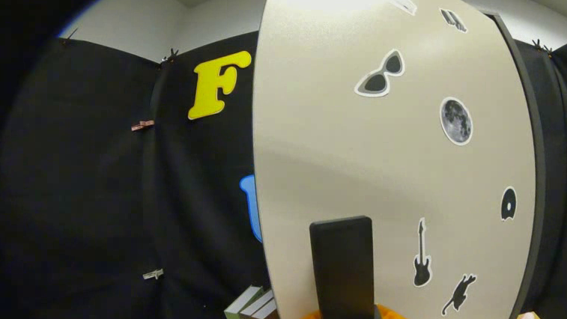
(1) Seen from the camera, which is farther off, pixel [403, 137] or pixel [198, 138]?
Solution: Pixel [198, 138] is the farther one.
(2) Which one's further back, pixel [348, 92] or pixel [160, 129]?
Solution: Probably pixel [160, 129].
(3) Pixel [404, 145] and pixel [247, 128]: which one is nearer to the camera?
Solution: Pixel [404, 145] sits closer.
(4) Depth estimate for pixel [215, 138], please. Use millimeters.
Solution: That's 853 millimetres.
